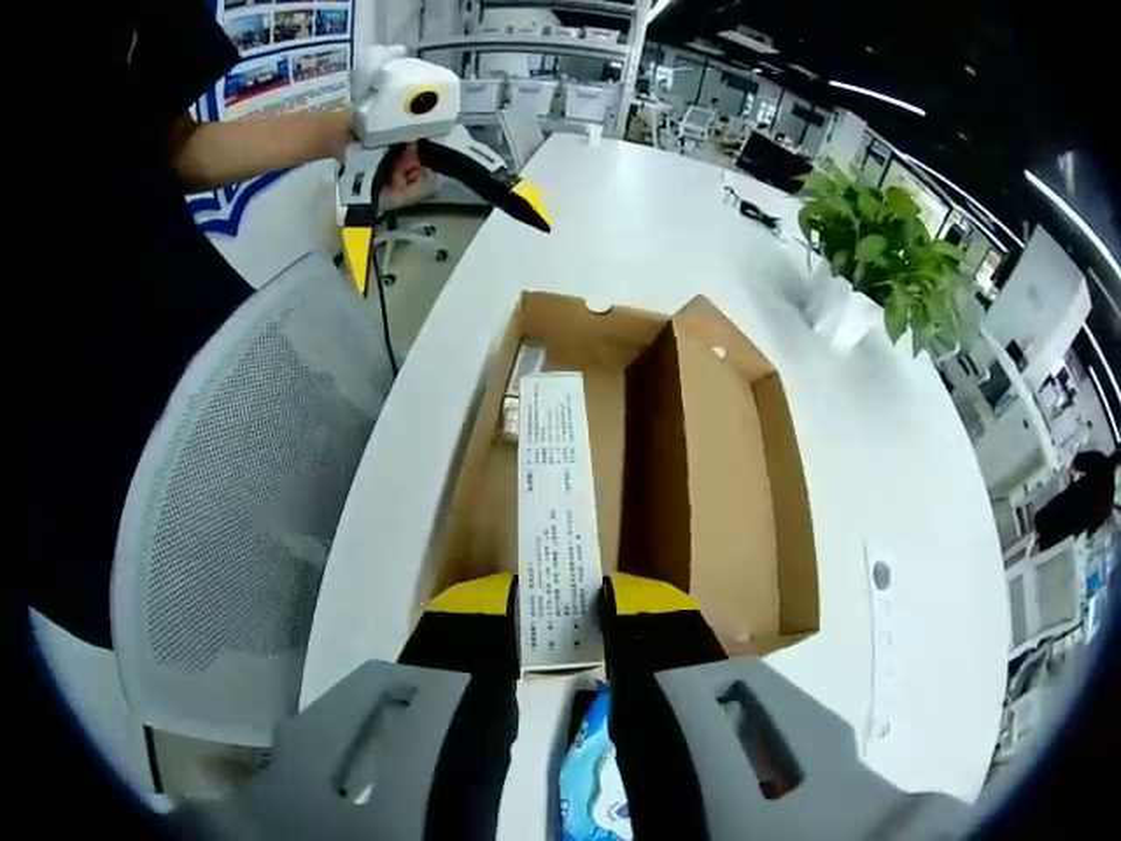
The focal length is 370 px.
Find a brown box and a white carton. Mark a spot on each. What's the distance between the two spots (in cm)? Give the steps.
Brown box: at (703, 503), depth ≈ 24.6 cm
White carton: at (557, 535), depth ≈ 12.1 cm
Gap in the image plane ≈ 10.5 cm
Depth gap = 24.6 − 12.1 = 12.5 cm
Total distance = √(gap in the image plane² + depth gap²) = √(10.5² + 12.5²) = 16.3 cm
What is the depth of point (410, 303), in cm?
160.6
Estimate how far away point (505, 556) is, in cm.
28.8
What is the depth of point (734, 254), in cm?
67.9
